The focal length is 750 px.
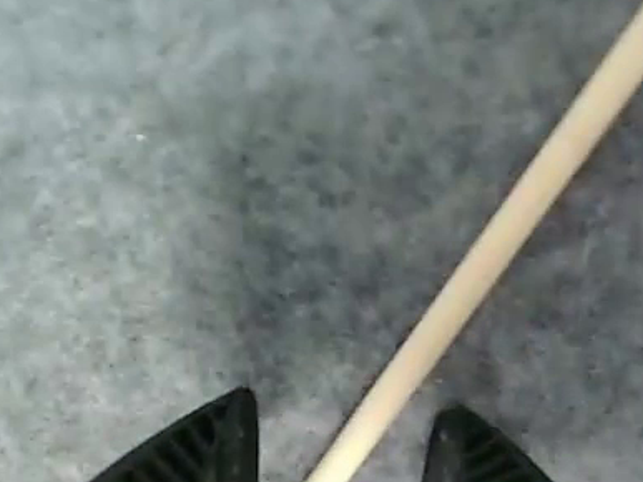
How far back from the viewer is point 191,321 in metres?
0.15

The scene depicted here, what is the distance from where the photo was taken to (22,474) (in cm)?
15.9

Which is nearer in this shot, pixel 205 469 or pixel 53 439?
pixel 205 469

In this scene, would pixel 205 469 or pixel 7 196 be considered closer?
pixel 205 469

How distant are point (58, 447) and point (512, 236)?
10.3 centimetres

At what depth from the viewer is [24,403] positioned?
15.7 centimetres

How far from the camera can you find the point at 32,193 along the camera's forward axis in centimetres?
14.8

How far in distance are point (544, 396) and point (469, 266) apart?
2.9cm

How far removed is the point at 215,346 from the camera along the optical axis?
0.496ft

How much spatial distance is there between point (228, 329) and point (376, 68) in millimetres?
57

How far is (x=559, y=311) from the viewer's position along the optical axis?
137mm

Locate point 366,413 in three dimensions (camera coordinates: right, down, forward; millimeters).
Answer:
(9, 33, 145)

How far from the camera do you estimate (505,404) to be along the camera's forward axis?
0.14 metres

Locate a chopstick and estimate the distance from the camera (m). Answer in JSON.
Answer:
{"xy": [512, 213], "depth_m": 0.134}

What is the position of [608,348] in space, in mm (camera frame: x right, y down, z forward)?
(52, 19, 138)

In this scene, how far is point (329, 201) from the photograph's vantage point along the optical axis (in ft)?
0.47

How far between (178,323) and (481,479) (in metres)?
0.07
